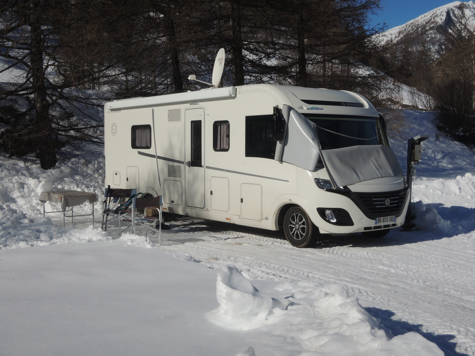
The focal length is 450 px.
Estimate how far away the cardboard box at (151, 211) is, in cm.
982.8
